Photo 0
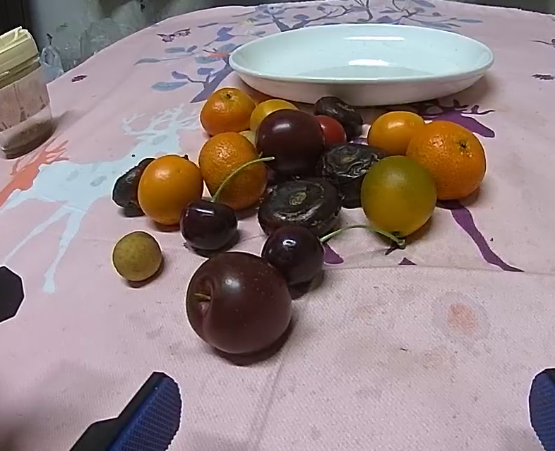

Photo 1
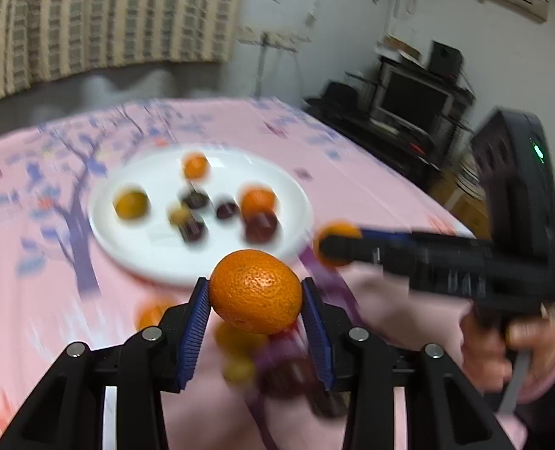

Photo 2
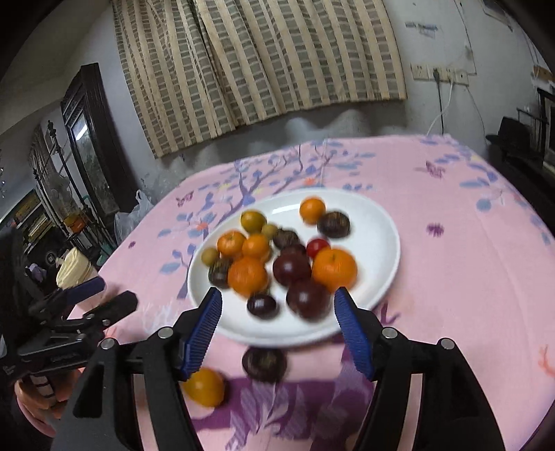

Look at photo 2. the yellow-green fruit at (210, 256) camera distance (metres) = 0.270
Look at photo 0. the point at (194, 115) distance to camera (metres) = 0.378
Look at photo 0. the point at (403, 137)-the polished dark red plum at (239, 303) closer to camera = polished dark red plum at (239, 303)
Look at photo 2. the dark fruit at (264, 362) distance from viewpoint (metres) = 0.153
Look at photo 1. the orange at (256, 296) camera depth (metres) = 0.100
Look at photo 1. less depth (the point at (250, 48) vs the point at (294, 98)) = point at (250, 48)
